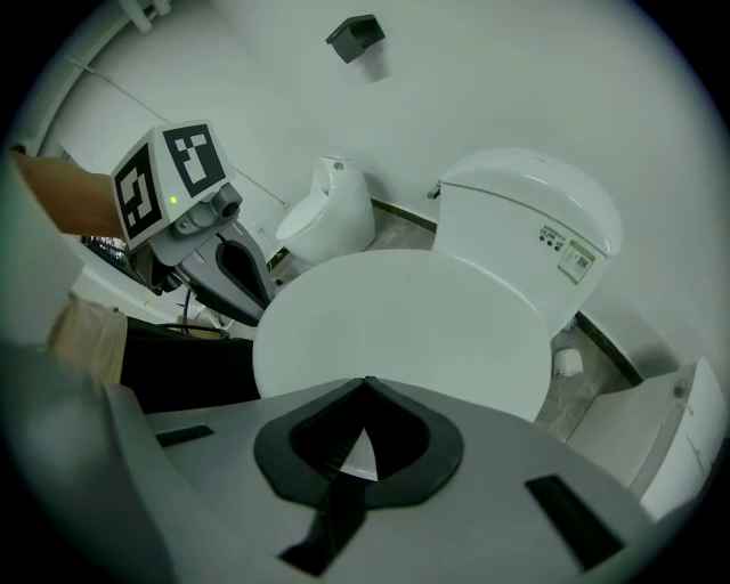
Q1. Is the camera closer to the point at (219,185) than to the point at (390,237)?
1: Yes 2: No
A1. 1

Q2. depth from camera for the point at (421,236)
1: 107.2 cm 2: 216.1 cm
A2. 1

Q3. How far from the camera would you say the point at (384,146) is?
1: 153.3 cm 2: 315.1 cm 3: 74.6 cm
A3. 3

Q4. From where the camera stands, is the point at (261,227) or the point at (439,167) closer?
1: the point at (439,167) 2: the point at (261,227)
A4. 1

